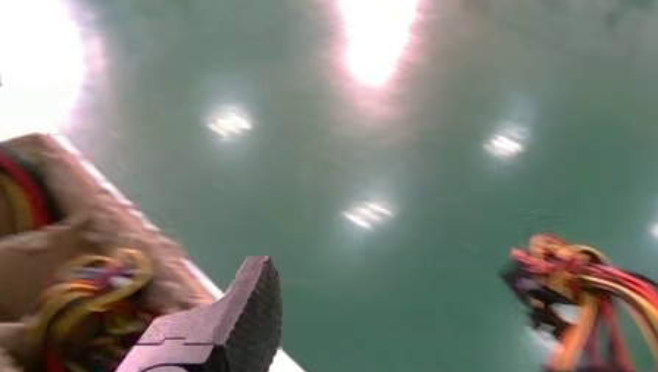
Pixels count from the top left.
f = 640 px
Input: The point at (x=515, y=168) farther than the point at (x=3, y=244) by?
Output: 1.98 m.
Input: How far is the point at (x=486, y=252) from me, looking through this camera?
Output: 2.03 m.
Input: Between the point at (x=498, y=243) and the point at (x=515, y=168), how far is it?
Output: 0.48 m.
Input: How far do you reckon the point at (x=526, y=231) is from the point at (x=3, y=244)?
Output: 1.89 m.
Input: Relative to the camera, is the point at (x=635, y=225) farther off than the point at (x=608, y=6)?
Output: No.
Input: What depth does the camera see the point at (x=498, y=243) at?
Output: 2.07 m.
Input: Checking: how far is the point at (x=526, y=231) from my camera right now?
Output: 2.12 m.
